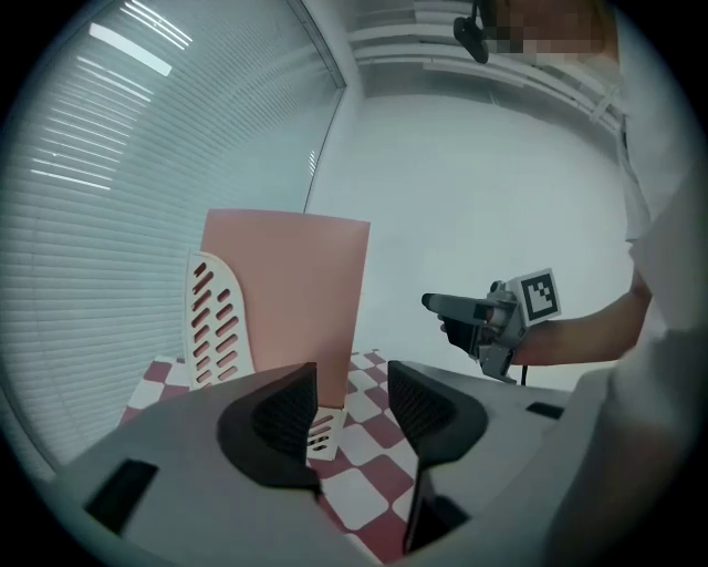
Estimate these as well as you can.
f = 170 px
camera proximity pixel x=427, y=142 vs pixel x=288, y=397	pixel x=288, y=397
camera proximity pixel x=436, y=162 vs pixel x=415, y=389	pixel x=415, y=389
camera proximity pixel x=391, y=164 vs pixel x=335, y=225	pixel x=335, y=225
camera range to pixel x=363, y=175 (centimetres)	93.5
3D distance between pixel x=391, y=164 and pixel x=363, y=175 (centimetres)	18.6
